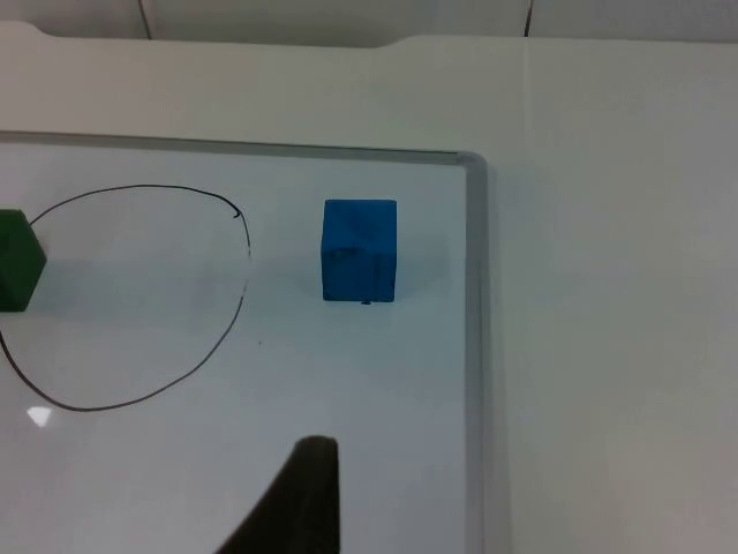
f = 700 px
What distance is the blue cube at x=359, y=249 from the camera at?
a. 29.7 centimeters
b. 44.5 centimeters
b.
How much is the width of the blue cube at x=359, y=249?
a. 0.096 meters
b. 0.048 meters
b.
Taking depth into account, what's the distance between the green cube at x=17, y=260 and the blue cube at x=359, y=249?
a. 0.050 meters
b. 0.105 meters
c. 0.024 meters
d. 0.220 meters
d.
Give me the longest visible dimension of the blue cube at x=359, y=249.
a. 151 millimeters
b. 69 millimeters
b.
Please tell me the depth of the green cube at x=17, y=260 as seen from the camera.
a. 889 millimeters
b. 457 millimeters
b.
